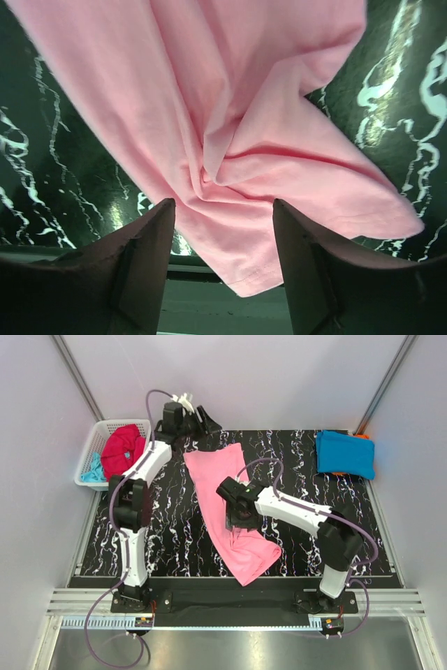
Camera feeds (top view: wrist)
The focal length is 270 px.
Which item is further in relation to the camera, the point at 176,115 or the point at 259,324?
the point at 259,324

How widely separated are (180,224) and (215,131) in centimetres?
9.9

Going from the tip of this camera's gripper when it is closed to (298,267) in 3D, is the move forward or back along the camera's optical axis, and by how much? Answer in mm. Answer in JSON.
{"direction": "back", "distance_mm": 47}

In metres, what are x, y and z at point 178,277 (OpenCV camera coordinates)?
(-0.057, 0.125, 0.318)

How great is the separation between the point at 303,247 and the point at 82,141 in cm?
20.1

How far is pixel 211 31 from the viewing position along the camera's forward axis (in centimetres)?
16.4

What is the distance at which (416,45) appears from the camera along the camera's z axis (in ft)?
0.548

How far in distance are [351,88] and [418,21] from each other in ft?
0.163

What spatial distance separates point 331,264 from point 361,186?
6.04 inches

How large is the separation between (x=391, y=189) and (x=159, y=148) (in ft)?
0.586

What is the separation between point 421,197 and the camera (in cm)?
23.0

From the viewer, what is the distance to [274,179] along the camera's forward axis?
0.216 m

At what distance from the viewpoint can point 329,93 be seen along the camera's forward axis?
0.615ft

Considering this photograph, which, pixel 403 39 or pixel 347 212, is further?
pixel 347 212

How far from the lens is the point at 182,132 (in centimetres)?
20.0

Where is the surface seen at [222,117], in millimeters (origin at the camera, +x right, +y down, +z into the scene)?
(-3, -37, 188)

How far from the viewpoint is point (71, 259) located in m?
0.072

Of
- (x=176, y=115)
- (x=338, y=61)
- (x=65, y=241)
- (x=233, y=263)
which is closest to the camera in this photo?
(x=338, y=61)

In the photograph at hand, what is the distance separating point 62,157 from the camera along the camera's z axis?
23.5cm

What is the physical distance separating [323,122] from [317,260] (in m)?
0.126

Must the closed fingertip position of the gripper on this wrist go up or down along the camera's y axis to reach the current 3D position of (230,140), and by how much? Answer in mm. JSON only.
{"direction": "up", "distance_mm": 41}

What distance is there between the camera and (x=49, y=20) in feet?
0.568

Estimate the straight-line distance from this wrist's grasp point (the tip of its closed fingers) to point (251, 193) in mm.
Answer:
84

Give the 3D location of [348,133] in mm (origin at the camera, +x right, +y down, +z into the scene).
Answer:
(91, -27, 203)

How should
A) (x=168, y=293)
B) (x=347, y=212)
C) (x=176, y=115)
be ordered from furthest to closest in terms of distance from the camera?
(x=168, y=293), (x=347, y=212), (x=176, y=115)

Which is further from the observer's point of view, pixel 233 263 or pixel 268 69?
pixel 233 263

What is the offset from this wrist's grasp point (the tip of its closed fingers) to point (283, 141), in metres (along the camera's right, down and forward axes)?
(0.043, -0.040, 0.045)
